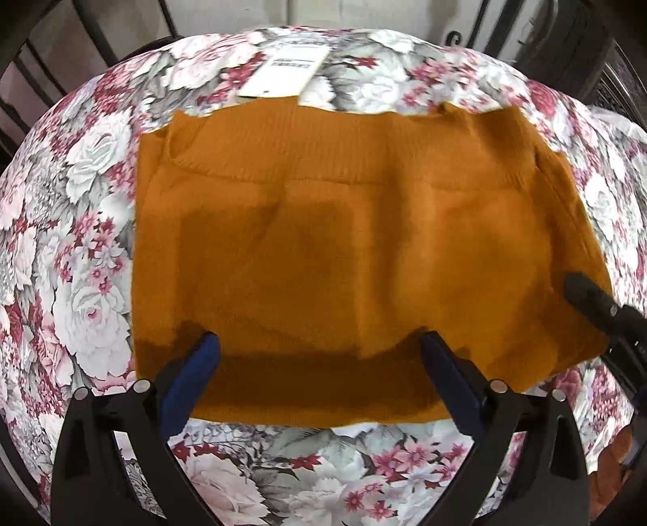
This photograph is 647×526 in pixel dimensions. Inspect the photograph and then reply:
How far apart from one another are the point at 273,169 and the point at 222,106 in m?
0.10

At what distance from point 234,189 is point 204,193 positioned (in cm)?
2.3

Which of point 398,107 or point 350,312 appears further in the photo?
point 398,107

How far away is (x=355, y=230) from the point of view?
0.484ft

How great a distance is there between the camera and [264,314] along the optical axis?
5.71 inches

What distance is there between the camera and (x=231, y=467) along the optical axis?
13.8cm

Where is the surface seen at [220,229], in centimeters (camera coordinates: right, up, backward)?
(-6.4, 2.3, -15.4)

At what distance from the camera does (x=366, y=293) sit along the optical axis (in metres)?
0.14

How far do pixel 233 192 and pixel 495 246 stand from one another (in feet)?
0.61

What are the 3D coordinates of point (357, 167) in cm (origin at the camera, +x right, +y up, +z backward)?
(2.5, 6.3, -15.3)

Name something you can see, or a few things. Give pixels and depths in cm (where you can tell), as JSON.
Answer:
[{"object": "white paper tag", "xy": [282, 70]}, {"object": "orange knit garment", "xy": [343, 251], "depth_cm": 14.6}, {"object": "floral tablecloth", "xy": [80, 306]}]

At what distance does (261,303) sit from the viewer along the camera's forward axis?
0.479 ft

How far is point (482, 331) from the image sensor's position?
13.4cm

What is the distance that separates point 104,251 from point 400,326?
247mm

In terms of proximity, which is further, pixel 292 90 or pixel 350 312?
pixel 292 90

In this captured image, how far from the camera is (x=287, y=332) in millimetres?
143

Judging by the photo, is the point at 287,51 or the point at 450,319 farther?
the point at 287,51

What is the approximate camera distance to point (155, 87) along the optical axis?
0.17m
